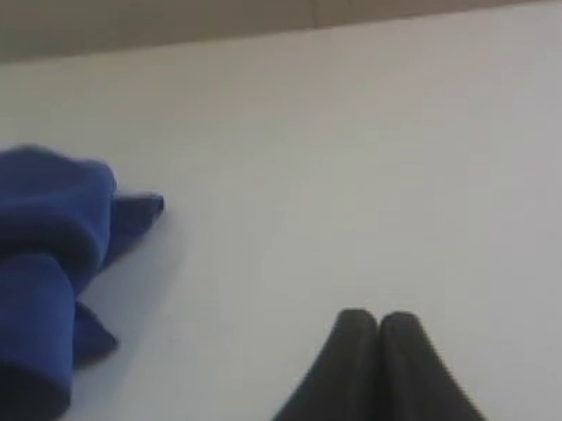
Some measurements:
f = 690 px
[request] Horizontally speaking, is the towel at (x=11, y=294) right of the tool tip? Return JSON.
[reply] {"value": false}
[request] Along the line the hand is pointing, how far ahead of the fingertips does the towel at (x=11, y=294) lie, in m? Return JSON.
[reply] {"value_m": 0.207}
